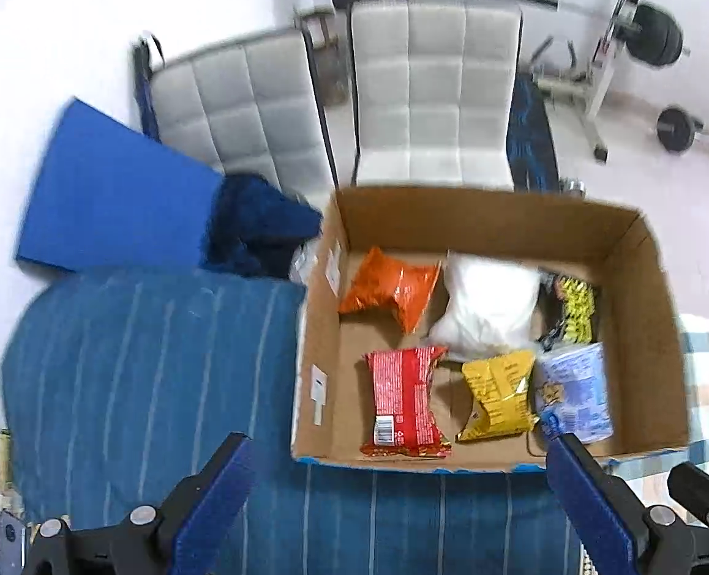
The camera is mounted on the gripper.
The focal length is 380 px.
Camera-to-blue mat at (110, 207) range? 20.7 inches or so.
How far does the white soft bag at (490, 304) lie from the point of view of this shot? It's about 13.3 inches away.
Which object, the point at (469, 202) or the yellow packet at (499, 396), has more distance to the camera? I think the point at (469, 202).
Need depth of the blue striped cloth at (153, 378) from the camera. Looks like 15.1 inches.
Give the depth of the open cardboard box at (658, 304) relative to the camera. It's roughly 11.0 inches from the lens.
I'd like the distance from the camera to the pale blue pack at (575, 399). That's 11.1 inches.
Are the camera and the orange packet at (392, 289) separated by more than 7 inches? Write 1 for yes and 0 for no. 1
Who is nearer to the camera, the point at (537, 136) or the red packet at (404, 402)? The red packet at (404, 402) is closer to the camera.
